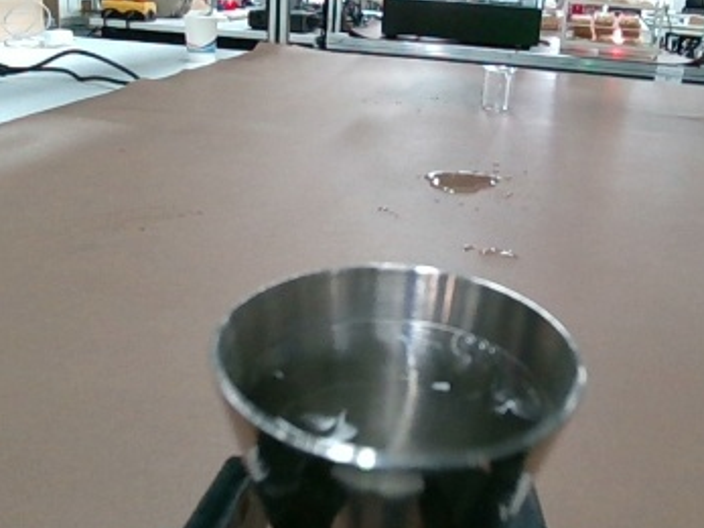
Under 300 millimetres from the camera, the jigger at <398, 423>? Return a boolean. True
What is the depth value of point <481, 419>? A rough figure will do. Roughly 121 millimetres.
how far away is point <203, 348> from the camera in this shot
A rough figure will do. Roughly 364 millimetres.
